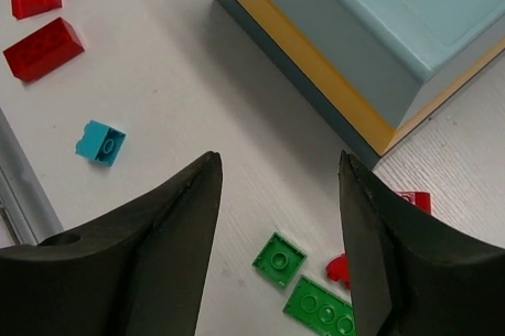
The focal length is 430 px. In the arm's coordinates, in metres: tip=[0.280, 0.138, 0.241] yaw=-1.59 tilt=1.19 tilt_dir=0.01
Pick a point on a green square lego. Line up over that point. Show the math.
Green square lego: at (278, 259)
Going straight down, the gripper lands at: (309, 215)
Offset right in the picture ~ -0.024 m
Offset up in the picture ~ -0.035 m
Picture right, in the arm's axes = (cos(yaw), sin(yaw)) = (cos(-1.59), sin(-1.59)) = (-0.019, -1.000)
Picture up, in the arm's axes = (-sin(yaw), cos(yaw)) = (1.000, -0.019)
Move = offset right * picture right + offset up * picture up = -0.024 * (-0.019, -1.000) + (-0.035) * (1.000, -0.019) = (-0.035, 0.025) m
Target = tip + move = (0.280, 0.138) + (-0.035, 0.025) = (0.245, 0.163) m
Distance to move = sqrt((-0.035)**2 + 0.025**2) = 0.043 m
Lined up to begin with (within 0.02 m)? 0.043 >= 0.02, so no
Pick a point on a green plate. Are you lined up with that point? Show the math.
Green plate: at (328, 313)
Going straight down, the gripper lands at: (309, 215)
Offset right in the picture ~ 0.015 m
Offset up in the picture ~ -0.076 m
Picture right, in the arm's axes = (cos(yaw), sin(yaw)) = (cos(-1.59), sin(-1.59)) = (-0.019, -1.000)
Picture up, in the arm's axes = (-sin(yaw), cos(yaw)) = (1.000, -0.019)
Move = offset right * picture right + offset up * picture up = 0.015 * (-0.019, -1.000) + (-0.076) * (1.000, -0.019) = (-0.076, -0.014) m
Target = tip + move = (0.280, 0.138) + (-0.076, -0.014) = (0.204, 0.124) m
Distance to move = sqrt((-0.076)**2 + (-0.014)**2) = 0.077 m
Lined up (within 0.02 m)? 0.077 >= 0.02, so no
